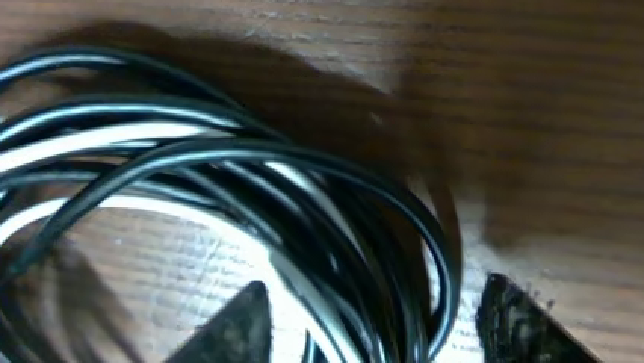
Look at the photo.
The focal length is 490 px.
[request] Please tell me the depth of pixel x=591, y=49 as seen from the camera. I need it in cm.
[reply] 9.1 centimetres
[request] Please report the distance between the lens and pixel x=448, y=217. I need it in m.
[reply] 0.108 metres
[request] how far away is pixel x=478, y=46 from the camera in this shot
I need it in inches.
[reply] 3.8 inches
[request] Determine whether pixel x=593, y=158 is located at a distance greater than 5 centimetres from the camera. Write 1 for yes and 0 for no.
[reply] 1
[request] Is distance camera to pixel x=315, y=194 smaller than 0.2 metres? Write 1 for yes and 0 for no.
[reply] 1
